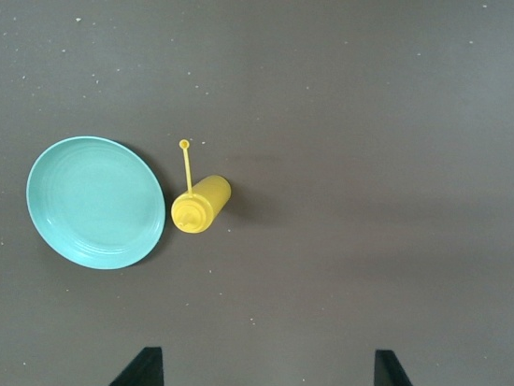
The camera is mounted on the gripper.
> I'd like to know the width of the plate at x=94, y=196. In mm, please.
I'd put it at 198 millimetres.
